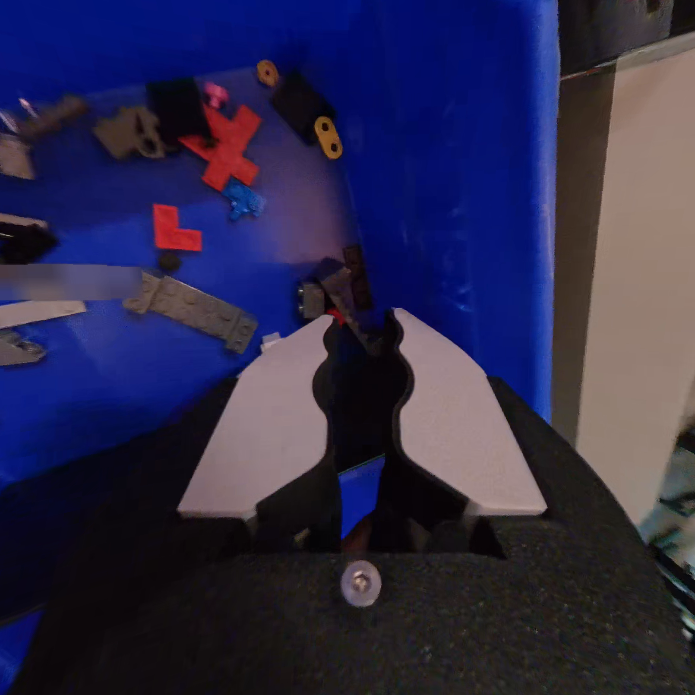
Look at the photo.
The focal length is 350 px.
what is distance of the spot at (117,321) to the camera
0.153 m
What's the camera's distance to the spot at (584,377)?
0.268 m
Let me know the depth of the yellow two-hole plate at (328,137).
0.144 m
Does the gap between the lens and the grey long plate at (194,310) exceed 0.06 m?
Yep
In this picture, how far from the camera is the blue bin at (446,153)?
0.093 m
